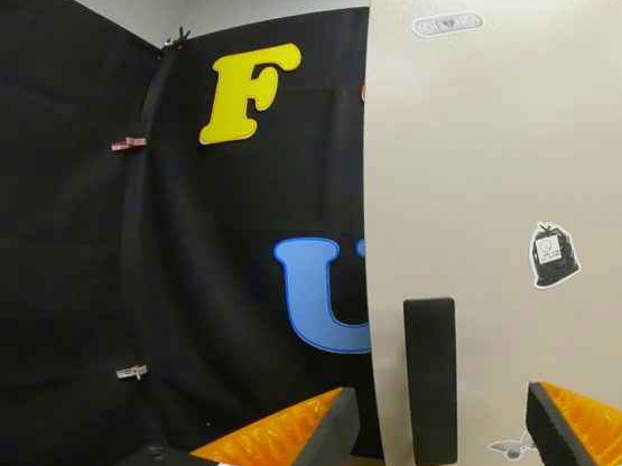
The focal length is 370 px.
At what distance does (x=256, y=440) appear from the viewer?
0.361 ft

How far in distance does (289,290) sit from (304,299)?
39 mm

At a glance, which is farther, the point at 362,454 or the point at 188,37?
the point at 188,37

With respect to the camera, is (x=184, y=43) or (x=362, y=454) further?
(x=184, y=43)

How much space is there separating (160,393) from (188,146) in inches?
29.19

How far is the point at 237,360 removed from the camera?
2.693 feet

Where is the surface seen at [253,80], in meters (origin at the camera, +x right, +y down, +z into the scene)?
(-0.175, -0.435, 0.863)

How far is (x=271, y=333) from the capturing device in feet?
2.605

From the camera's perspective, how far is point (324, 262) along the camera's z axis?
30.00 inches

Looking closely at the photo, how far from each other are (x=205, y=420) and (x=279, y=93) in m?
0.977

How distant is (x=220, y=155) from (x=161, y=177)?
18.2 centimetres

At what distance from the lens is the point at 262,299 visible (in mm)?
805

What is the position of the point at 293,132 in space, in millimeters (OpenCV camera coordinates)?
(-52, -257, 814)

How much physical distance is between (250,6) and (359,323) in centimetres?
108.1

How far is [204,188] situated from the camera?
0.873 metres

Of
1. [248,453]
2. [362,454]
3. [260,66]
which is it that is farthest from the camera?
[260,66]

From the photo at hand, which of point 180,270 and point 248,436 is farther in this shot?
point 180,270

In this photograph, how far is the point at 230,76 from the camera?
88.7cm

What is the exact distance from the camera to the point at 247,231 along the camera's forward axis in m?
0.829

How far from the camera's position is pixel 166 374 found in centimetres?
87.7

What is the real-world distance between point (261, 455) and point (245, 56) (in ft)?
3.311

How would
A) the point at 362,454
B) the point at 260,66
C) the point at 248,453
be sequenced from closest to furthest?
the point at 248,453 < the point at 362,454 < the point at 260,66

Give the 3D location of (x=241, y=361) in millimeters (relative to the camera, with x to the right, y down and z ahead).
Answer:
(-184, 336, 817)
